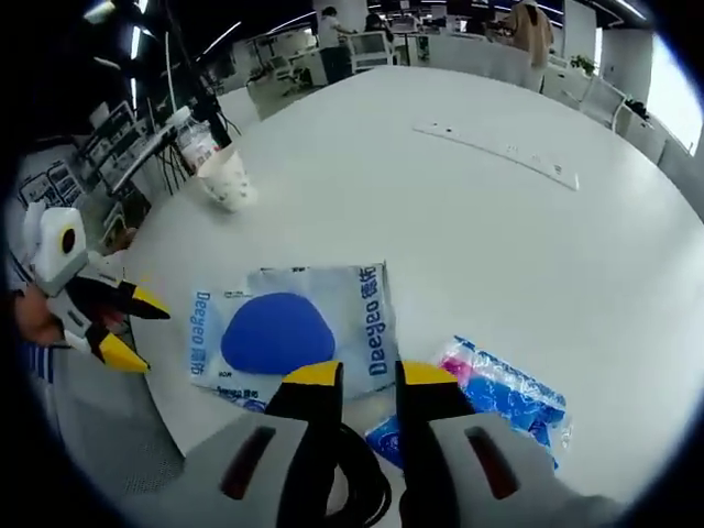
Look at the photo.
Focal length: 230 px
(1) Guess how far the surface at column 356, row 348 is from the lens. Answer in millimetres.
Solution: ~165 millimetres
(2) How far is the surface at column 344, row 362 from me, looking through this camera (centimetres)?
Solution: ~16.2 centimetres
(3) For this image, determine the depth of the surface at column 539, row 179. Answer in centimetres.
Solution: ~24.5 centimetres
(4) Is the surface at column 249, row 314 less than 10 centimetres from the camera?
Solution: no
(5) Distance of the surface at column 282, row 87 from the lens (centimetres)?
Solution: ~351.3 centimetres
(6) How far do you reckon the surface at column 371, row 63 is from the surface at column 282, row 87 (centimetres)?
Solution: ~248.1 centimetres
